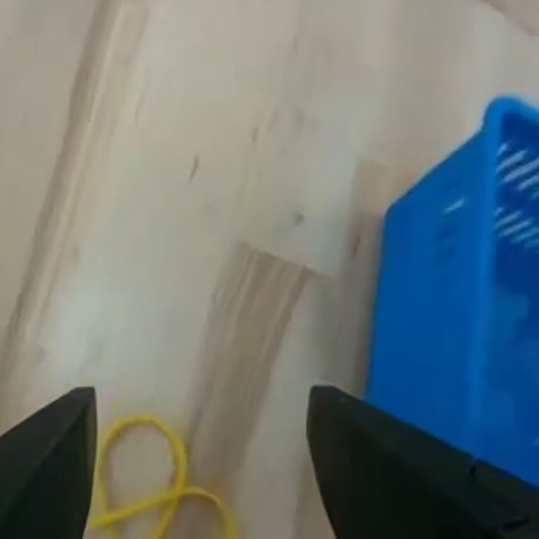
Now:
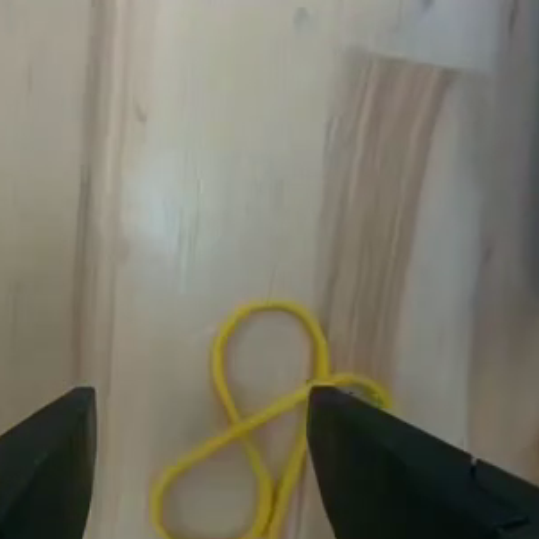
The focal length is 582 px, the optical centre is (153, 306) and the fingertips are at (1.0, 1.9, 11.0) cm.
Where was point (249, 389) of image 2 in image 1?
[120, 486]
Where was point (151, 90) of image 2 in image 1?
[87, 237]
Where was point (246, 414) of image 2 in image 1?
[115, 507]
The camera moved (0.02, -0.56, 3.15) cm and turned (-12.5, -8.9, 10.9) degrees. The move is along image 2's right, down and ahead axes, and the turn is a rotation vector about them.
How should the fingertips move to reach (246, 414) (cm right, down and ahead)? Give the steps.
Same point in image 1: (115, 507)
Lens distortion: small
Without the rotation = (115, 507) rotated by (12.5, 8.9, -10.9) degrees = (230, 369)
Parallax in y = 369 − 414 = -45 px
Pixels from centre = 369 − 306 = 63 px
Depth = (focal length × move down − pixels from centre × move ahead) / parallax = (582 × (-0.56) − 63 × 3.15) / (-45) = (-325.92 − 198.45) / (-45) = -524.37 / (-45) = 11.7 cm
Right of the camera = (x − centre x) × depth / focal length = (246 − 153) × 11.7 / 582 = 1.9 cm
Down from the camera = (y − centre y) × depth / focal length = (414 − 306) × 11.7 / 582 = 2.2 cm
From the fingertips = (right, down, depth) − fingertips = (1.9, 2.2, 11.7) − (1.0, 1.9, 11.0) = (0.9, 0.3, 0.7) cm
Between the fingers? maybe
